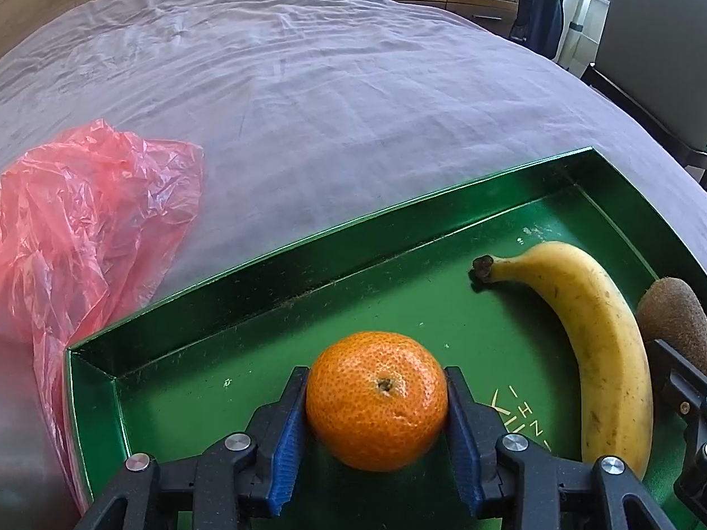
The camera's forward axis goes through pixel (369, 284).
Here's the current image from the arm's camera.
Query: Report the vector from the camera to the orange mandarin as three numbers in mm, with axes x right, y down, z forward.
Result: 1, 30, 89
Query: Along the camera axes (x right, y down, z forward), how far is the yellow banana from the camera in each direction? Give signed values in mm.
Result: 93, 21, 111
